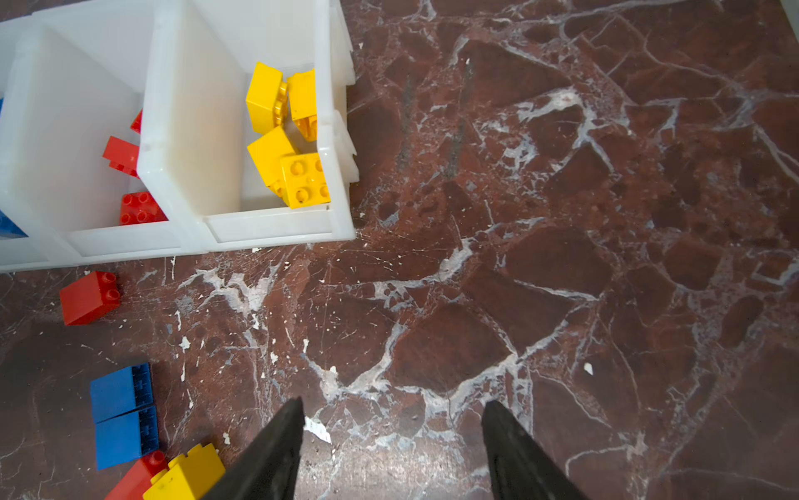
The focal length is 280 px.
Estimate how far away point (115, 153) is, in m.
0.24
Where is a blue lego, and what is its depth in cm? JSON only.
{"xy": [123, 389], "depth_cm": 22.6}
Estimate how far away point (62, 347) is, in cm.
25.8
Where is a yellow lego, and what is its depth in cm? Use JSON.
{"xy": [195, 471], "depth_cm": 19.9}
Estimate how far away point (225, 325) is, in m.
0.24
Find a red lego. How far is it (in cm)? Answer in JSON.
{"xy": [90, 297], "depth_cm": 24.5}
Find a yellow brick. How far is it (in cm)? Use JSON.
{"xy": [306, 184], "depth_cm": 19.0}
